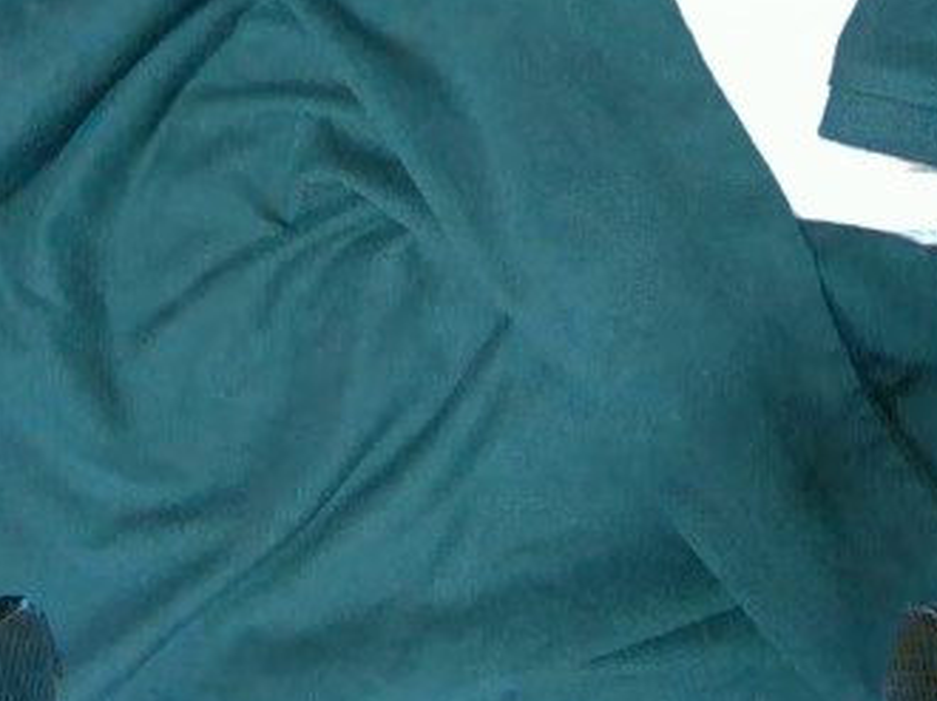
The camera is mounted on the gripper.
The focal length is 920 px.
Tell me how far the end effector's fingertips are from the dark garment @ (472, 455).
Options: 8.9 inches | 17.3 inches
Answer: 8.9 inches
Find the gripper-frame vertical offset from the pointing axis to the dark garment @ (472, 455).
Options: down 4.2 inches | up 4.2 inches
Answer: down 4.2 inches
